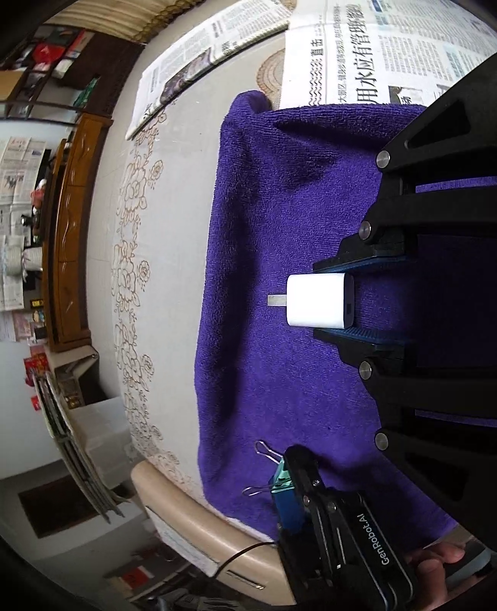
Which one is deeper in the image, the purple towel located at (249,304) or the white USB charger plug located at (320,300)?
The purple towel is the more distant one.
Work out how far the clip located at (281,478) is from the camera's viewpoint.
It's 5.4 in away.
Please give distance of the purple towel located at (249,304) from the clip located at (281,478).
Roughly 5.1 in.
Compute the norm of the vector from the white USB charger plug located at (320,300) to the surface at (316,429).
Looks like 3.7 in.
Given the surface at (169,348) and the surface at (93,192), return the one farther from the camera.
The surface at (93,192) is more distant.
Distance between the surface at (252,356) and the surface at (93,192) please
Roughly 74.2 in in a straight line.
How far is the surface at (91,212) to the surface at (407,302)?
My estimate is 74.9 in.
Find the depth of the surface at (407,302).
4.1 in, roughly.
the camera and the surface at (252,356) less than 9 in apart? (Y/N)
Y
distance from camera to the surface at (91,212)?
The camera is 51.6 in from the surface at (91,212).
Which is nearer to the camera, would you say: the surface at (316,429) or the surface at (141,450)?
I'd say the surface at (316,429).
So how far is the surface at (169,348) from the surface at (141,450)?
I get 11.3 in.
